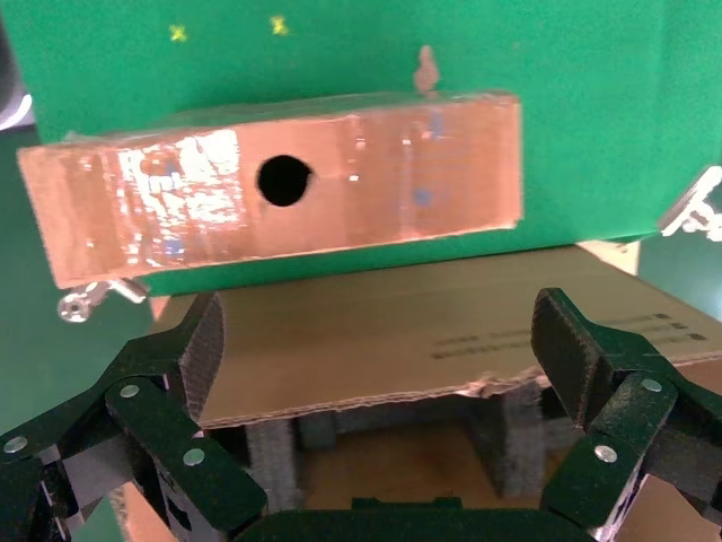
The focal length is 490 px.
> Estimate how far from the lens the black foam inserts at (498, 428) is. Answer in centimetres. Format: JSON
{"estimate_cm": 47.8}
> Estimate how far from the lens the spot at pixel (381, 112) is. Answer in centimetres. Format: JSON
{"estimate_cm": 16.6}
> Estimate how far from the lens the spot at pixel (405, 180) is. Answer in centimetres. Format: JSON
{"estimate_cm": 17.4}
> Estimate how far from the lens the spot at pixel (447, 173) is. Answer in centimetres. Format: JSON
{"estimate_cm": 17.5}
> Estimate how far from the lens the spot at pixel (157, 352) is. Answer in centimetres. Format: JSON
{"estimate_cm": 11.5}
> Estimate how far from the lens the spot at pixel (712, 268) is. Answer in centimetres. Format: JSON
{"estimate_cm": 45.4}
